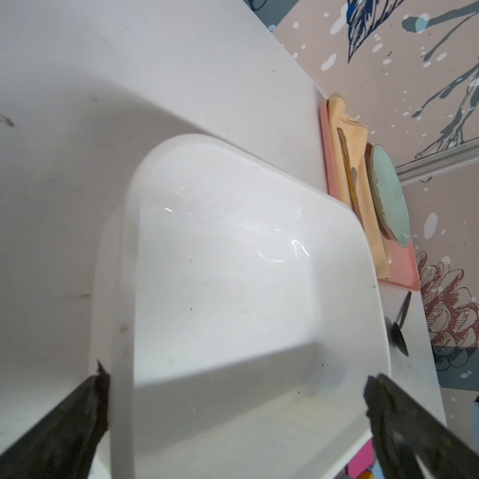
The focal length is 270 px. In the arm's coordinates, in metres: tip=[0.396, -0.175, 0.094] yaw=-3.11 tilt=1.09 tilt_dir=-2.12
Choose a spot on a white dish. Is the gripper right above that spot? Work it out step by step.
White dish: pixel (238, 315)
Where the gripper would land: (132, 372)
Gap right in the image ≈ 0.077 m
Gap up in the image ≈ 0.032 m
Image right, in the arm's axes = (cos(yaw), sin(yaw)) = (cos(-3.11), sin(-3.11)) = (-1.000, -0.032)
Image up, in the arm's axes = (-sin(yaw), cos(yaw)) = (0.032, -1.000)
Move = gap right · image right + gap up · image up = 0.077 · (-1.000, -0.032) + 0.032 · (0.032, -1.000) = (-0.076, -0.034) m
New position = tip + move = (0.396, -0.175) + (-0.076, -0.034) = (0.320, -0.209) m
Length of the move = √((-0.076)² + (-0.034)²) = 0.083 m
Lined up (within 0.02 m)? 0.083 ≥ 0.02, so no
